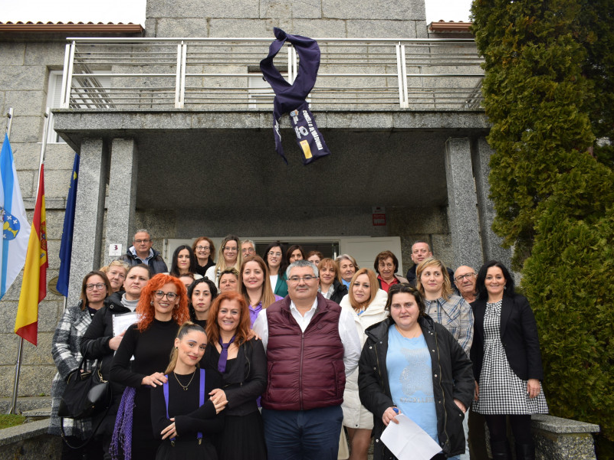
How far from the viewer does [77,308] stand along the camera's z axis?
3.85 m

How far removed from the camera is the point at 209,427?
2.83 m

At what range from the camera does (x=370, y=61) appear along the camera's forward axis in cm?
877

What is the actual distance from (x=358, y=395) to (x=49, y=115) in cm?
811

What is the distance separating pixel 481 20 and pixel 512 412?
188 inches

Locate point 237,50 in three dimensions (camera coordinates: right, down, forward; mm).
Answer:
(-1318, -3401, 8741)

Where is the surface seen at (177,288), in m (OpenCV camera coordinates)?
(-0.93, 0.42, 3.31)

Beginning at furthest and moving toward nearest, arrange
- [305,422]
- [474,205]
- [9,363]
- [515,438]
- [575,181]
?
[9,363], [474,205], [575,181], [515,438], [305,422]

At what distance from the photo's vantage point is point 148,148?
21.5ft

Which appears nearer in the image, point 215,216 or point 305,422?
point 305,422

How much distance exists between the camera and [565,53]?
526 cm

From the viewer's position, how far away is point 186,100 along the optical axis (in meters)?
6.98

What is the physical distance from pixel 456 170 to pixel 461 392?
3959mm

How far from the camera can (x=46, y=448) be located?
413 centimetres

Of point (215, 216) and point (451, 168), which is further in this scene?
point (215, 216)

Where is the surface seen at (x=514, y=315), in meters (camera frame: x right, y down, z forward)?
(1.72, 0.71, 3.83)

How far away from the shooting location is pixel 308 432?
3014 millimetres

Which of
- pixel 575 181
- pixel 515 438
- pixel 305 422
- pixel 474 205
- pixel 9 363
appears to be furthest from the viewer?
pixel 9 363

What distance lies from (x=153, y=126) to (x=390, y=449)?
4.91 m

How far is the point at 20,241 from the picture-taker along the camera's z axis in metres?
6.34

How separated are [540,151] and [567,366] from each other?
2.29 m

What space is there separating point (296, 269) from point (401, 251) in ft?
20.0

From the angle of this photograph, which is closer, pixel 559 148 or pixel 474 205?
pixel 559 148
